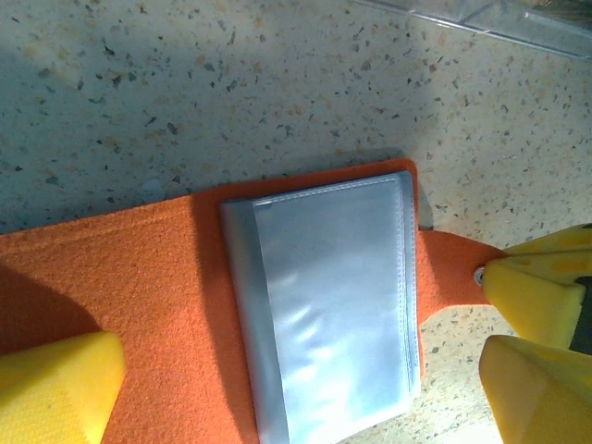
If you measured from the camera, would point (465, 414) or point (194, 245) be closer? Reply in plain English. Point (194, 245) is the nearer one.
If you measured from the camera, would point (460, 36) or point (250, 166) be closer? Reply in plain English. Point (250, 166) is the nearer one.
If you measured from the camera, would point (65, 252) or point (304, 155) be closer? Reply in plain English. Point (65, 252) is the nearer one.
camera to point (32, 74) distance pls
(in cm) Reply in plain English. The depth is 9.2 cm.
